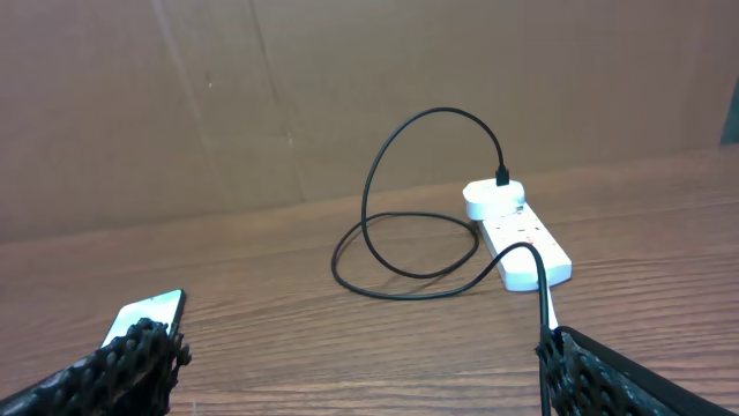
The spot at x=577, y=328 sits 0.312 m from the camera.
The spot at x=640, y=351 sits 0.282 m from the camera.
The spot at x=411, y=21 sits 0.525 m from the camera.
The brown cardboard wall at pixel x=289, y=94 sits 0.582 m from the camera.
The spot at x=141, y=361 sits 0.078 m from the camera.
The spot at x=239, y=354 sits 0.356 m from the camera.
